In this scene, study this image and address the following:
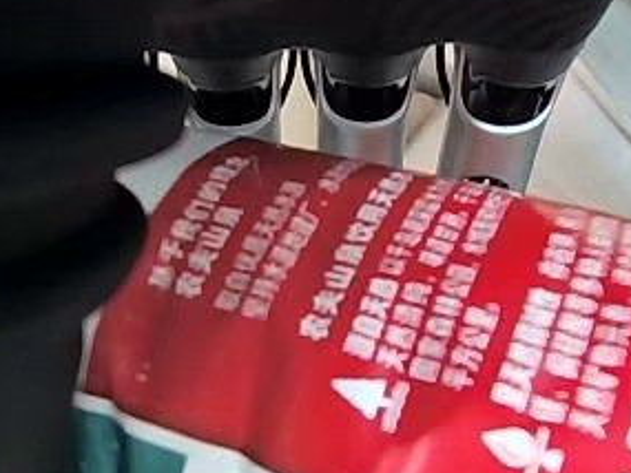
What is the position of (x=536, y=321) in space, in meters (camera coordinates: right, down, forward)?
(0.024, 0.009, 0.072)

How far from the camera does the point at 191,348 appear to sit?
0.251 ft

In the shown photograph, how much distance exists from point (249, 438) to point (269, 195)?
3.0 cm

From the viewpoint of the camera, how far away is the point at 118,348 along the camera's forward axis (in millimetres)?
78

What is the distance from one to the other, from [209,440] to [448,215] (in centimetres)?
3.9

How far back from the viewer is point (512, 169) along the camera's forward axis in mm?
138

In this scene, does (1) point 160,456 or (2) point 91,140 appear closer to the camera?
(2) point 91,140

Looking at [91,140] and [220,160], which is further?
[220,160]

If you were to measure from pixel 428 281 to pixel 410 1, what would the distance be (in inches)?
1.22

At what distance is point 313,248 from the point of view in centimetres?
8.0

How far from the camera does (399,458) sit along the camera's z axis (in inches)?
2.62

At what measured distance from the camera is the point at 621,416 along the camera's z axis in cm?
6.6

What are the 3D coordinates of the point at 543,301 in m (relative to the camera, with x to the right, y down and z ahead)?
(0.025, 0.007, 0.074)

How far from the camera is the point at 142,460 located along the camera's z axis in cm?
7.4

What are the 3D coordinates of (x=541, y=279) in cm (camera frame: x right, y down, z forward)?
(2.5, 0.5, 7.6)

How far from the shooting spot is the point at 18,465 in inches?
2.44

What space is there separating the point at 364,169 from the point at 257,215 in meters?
0.015

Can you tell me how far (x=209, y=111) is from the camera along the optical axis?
11.4 cm
